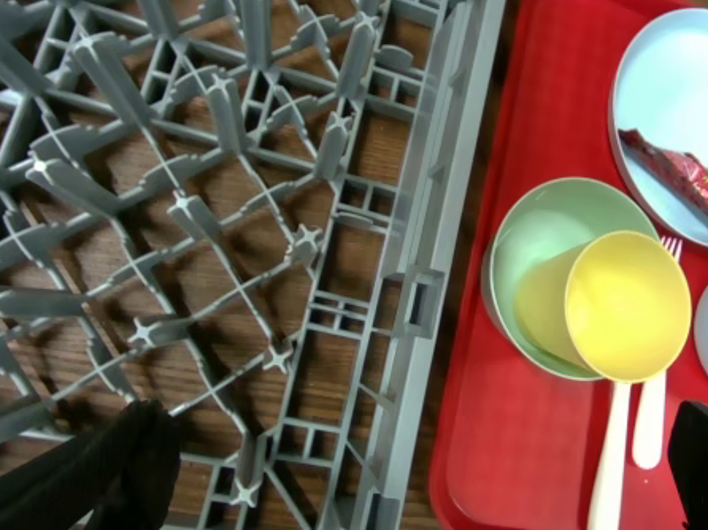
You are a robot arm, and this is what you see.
(1) With sorted(objs, key=lambda o: -o.x), would the yellow cup appear after or before a detection at the image's centre column?
Solution: before
(2) Would cropping away the left half of this picture keep the part of the plate seen at 707,96 in view?
Solution: yes
